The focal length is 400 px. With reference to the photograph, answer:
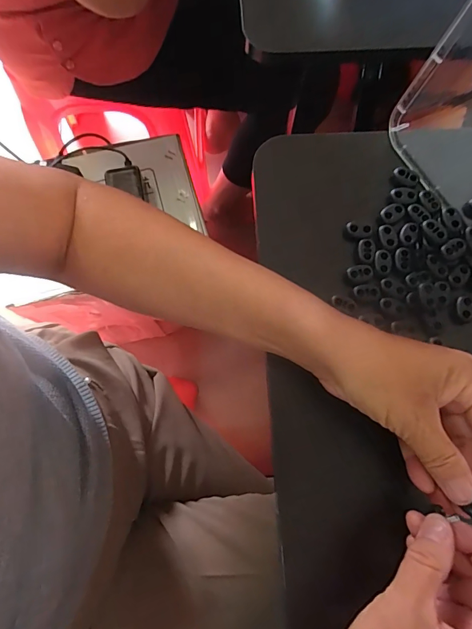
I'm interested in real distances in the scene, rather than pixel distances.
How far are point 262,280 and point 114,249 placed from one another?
101mm

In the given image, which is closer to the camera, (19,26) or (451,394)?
(451,394)

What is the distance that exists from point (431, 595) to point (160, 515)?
280mm

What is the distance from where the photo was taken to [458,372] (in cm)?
23.0

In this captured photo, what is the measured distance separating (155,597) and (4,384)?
261 mm

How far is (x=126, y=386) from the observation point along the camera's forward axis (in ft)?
1.449

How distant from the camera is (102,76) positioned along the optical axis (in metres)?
0.598

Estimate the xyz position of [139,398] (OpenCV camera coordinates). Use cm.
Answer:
(-10.8, 9.5, 44.5)

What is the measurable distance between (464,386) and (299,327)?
10.1 cm

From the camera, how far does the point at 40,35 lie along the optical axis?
530mm

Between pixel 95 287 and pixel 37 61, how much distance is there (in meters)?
0.488

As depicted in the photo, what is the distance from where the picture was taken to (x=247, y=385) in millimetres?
1130

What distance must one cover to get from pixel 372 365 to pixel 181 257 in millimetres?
136

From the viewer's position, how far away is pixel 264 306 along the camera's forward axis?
0.815 feet

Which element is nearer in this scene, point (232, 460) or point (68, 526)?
point (68, 526)

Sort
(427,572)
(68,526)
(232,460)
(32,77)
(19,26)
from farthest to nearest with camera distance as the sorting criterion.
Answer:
(32,77) > (19,26) > (232,460) > (68,526) > (427,572)

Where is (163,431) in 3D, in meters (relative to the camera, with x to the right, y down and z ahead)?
(-0.080, 0.131, 0.441)

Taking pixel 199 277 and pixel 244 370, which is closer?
pixel 199 277

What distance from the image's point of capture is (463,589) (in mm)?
234

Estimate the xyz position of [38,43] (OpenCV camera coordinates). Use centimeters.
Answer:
(-27.1, -37.1, 54.2)

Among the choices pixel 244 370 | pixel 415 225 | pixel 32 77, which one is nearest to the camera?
pixel 415 225

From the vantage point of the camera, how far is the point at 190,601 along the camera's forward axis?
1.182 ft

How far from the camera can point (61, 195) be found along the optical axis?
264 mm
